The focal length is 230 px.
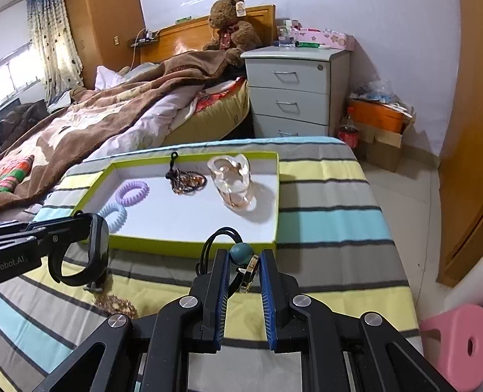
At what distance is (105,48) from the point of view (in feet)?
5.127

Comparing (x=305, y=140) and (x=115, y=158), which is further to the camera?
(x=115, y=158)

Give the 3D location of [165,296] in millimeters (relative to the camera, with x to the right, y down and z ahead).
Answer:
(-74, 97, 205)

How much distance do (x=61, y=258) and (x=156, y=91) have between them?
34.97 inches

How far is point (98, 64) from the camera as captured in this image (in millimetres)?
1654

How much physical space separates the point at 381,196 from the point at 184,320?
110.2 centimetres

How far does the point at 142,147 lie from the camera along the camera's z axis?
0.692m

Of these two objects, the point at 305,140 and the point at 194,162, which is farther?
the point at 305,140

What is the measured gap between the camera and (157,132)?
0.736m

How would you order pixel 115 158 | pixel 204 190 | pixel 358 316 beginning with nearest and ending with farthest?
pixel 358 316 < pixel 204 190 < pixel 115 158

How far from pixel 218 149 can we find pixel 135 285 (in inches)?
10.37

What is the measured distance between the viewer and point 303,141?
38.4 centimetres

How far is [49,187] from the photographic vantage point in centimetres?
51.6

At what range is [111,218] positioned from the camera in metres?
0.295

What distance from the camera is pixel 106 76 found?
161.3 centimetres

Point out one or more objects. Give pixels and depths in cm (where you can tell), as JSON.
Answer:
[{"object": "teal bead", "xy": [239, 252], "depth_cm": 12.1}, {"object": "black cord", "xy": [219, 241]}]

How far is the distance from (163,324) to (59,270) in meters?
0.132

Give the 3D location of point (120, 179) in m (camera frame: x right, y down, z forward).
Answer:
(-0.213, -0.030, 0.372)
